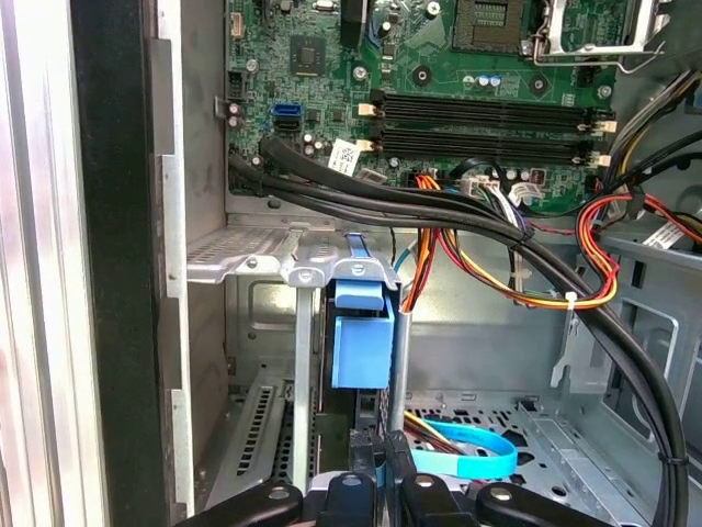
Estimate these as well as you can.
Ranking pixel (18, 233) and pixel (473, 203) by distance from the camera, which comes out farther?
a. pixel (473, 203)
b. pixel (18, 233)
a
Pixel (221, 97) is how far from the camera?
a. 0.506 metres
b. 0.259 metres
c. 0.991 metres
b
Judge whether pixel (41, 236) lies more than 0.3 metres away from the camera.
a. Yes
b. No
b
